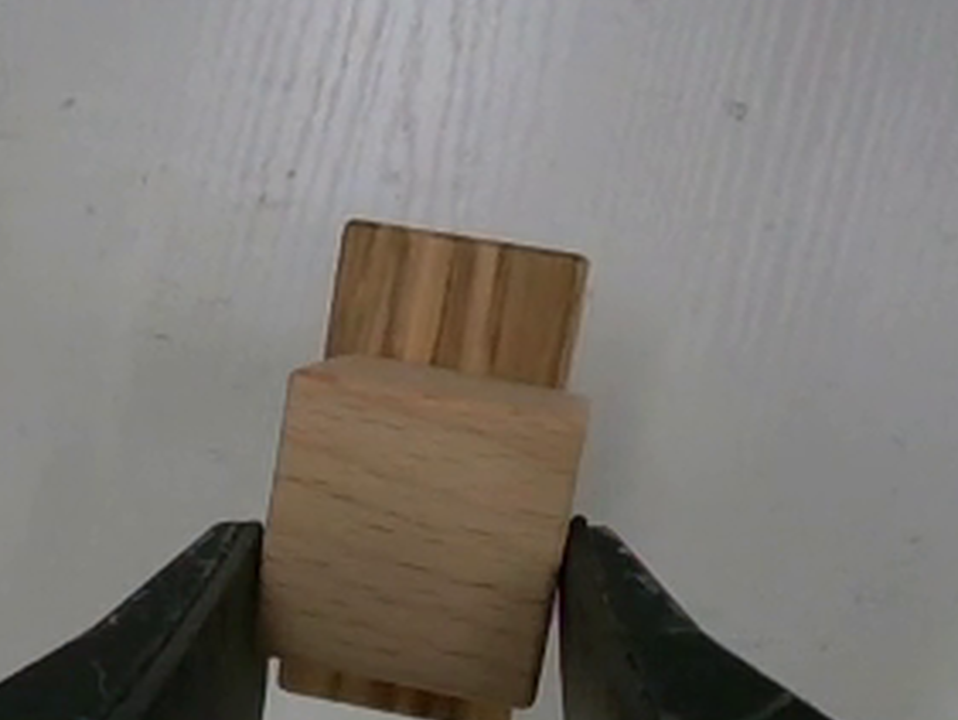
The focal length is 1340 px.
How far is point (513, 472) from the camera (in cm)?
13.0
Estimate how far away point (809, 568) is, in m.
0.26
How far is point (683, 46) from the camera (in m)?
0.25
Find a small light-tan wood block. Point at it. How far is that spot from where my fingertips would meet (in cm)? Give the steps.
Where the fingertips would meet: at (407, 553), depth: about 14.9 cm
Small light-tan wood block: at (424, 476), depth: about 13.2 cm
Ahead = object depth - fingertip depth = 13.2 - 14.9 = -1.7 cm
Right of the fingertips: about 0.2 cm
Down from the fingertips: about -1.0 cm
Distance = sqrt(ahead^2 + right^2 + down^2) = sqrt((-1.7)^2 + 0.2^2 + (-1.0)^2) = 2.0 cm
